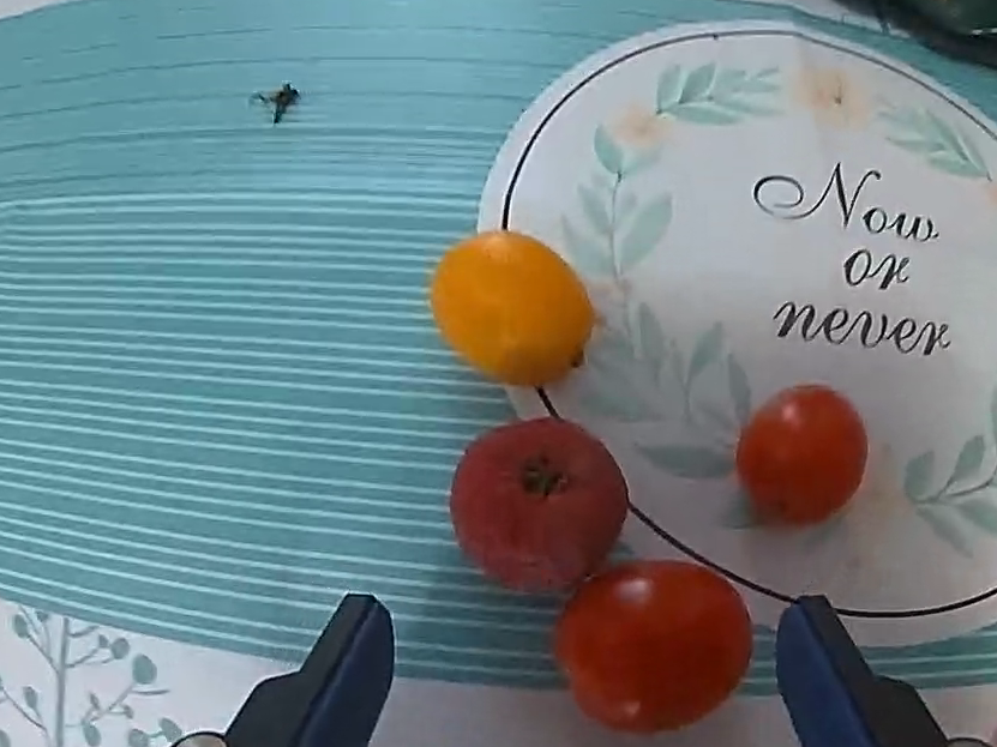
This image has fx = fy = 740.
1. Quick one: the red apple at (540, 502) narrower than 2 cm? Reply YES or NO.
NO
2. Is the red tomato at (652, 644) narrow enough for gripper fingers that max out at 2.3 cm? Reply YES or NO.
NO
3. Hey, in this wrist-cam shot, is the red tomato at (652, 644) down or up from the red apple at (540, 502)?
Down
